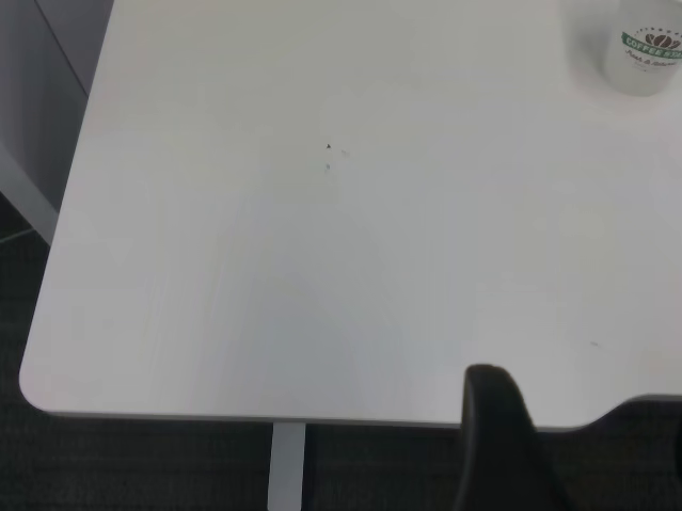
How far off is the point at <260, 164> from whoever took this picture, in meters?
It's 0.579 m away.
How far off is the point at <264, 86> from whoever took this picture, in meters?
It's 0.618 m away.
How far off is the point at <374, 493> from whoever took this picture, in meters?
It's 1.345 m away.
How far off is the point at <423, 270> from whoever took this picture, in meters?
It's 0.528 m away.
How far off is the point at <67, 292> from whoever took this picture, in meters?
It's 0.531 m away.
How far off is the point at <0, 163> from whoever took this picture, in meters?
It's 0.641 m away.
